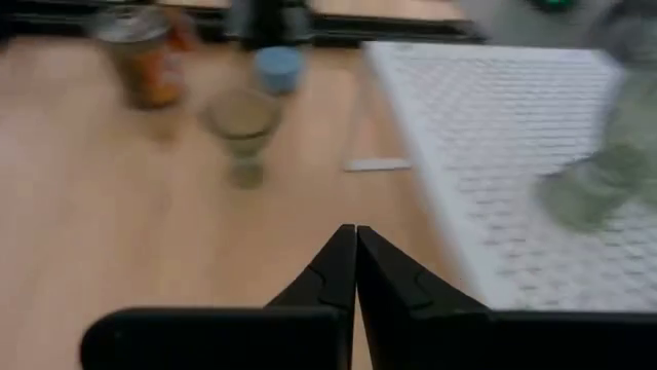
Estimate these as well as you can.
How much more distant from the viewpoint is the surface at (172,65) than the surface at (511,146) (cm)? Answer in JSON.
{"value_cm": 16.7}

Estimate how far from the lens the surface at (272,181) is. Report lengths in cm. Answer in JSON.
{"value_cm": 36.1}

Which is nearer to us in this shot, the surface at (512,258) or the surface at (92,198)? Answer in JSON.
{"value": "surface at (512,258)"}

Order the surface at (398,257) and the surface at (330,97) by distance to the camera: which is closest? Answer in JSON.
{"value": "surface at (398,257)"}

The surface at (398,257) from the surface at (330,97), distance (cm)? Answer in JSON.
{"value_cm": 40.4}

Let me check the distance from the surface at (272,181) to the surface at (512,258). Report lengths in cm. Answer in JSON.
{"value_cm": 25.2}

